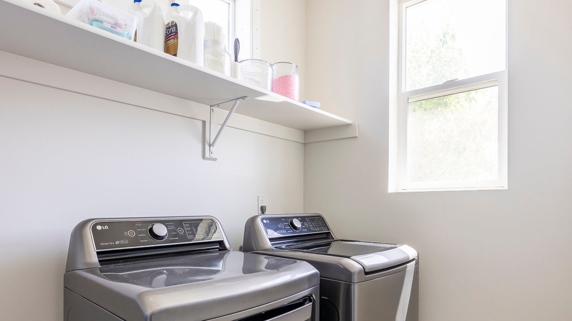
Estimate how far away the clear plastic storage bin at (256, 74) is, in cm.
160.8
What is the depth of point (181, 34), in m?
1.243
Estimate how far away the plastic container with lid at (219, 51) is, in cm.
134.9
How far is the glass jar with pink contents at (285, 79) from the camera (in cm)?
175.7
